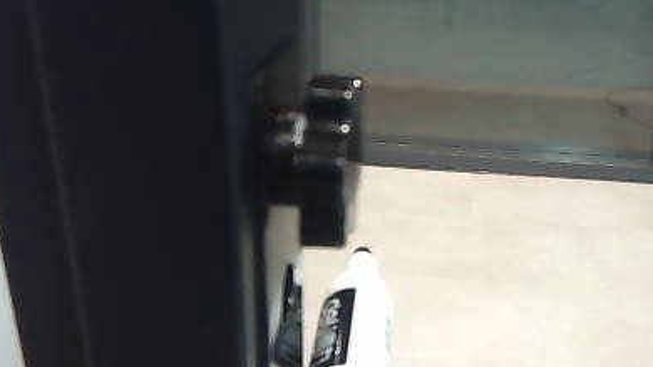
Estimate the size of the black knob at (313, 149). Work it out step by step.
Actual size ~ 2.1 cm
Endpoints: (313, 79), (313, 245)
Apparent size = 245 - 79 = 166 px
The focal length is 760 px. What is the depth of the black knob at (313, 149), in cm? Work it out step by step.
Distance = focal length * actual size / apparent size = 760 * 2.1 / 166 = 9.6 cm
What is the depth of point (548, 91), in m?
2.077
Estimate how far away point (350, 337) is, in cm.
13.7
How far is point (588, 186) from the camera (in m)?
2.212
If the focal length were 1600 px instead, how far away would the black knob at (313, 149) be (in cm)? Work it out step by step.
Distance = focal length * actual size / apparent size = 1600 * 2.1 / 166 = 20.2 cm
